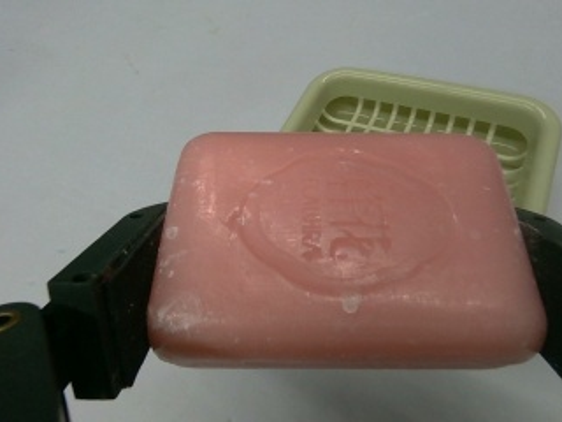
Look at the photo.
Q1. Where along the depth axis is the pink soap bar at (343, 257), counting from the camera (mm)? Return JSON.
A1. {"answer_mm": 72}

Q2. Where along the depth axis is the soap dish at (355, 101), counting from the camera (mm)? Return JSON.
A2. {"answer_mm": 215}

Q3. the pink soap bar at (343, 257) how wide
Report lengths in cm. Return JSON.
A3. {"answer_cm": 4.9}

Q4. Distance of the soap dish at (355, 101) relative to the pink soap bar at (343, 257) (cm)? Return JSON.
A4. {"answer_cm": 16.1}

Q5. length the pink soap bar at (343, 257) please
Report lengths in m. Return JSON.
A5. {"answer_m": 0.072}

